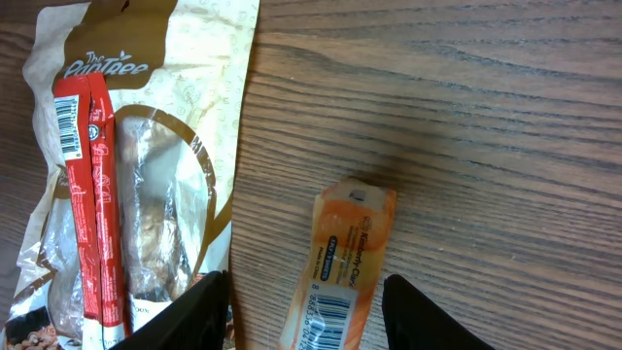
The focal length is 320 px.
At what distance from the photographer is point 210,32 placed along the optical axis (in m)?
0.149

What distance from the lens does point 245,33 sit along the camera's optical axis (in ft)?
0.490

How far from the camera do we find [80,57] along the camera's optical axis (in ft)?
0.552

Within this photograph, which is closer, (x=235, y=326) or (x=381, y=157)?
(x=381, y=157)

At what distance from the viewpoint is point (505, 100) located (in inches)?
4.98

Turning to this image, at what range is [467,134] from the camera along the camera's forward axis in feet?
0.431

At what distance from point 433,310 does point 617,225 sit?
0.338ft

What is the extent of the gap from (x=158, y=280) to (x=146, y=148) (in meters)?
0.065

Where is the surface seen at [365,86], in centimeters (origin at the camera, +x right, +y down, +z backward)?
(2.6, -4.0, -14.3)

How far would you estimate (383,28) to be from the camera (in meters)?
0.139

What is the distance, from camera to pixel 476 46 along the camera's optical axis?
0.420 feet

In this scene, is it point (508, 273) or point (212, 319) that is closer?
point (212, 319)

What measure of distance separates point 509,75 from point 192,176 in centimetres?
14.6

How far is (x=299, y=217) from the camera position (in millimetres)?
157

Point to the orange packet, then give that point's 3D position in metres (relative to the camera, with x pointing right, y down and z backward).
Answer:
(345,277), at (0.011, 0.032, -0.097)

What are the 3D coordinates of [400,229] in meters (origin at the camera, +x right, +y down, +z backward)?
(0.042, 0.026, -0.143)

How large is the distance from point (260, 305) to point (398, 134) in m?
0.113

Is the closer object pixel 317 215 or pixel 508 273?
pixel 317 215
